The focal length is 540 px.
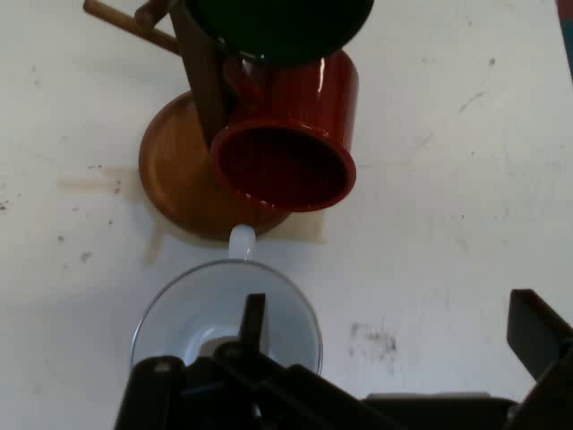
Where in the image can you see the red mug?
(286,135)

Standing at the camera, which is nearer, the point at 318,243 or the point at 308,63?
the point at 308,63

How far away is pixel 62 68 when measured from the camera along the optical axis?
52.2 cm

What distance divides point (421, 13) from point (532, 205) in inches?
8.69

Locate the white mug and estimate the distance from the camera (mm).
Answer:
[224, 309], 378 mm

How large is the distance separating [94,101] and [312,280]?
0.266 meters

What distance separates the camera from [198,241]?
0.441 metres

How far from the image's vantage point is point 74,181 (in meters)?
0.470

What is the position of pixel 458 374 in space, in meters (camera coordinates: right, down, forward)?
(0.121, 0.113, 0.384)

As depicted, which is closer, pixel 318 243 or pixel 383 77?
pixel 318 243

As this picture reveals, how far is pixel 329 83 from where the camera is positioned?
1.167ft

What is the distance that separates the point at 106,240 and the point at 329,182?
193mm

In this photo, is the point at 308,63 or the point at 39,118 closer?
the point at 308,63

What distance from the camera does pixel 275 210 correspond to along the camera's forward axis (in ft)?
1.308

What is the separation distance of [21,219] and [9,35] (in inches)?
8.25

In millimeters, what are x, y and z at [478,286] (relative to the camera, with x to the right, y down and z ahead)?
(145, 54, 412)

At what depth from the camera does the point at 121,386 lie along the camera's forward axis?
0.395m

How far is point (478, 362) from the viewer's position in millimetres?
387

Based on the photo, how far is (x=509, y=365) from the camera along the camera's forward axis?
15.17 inches
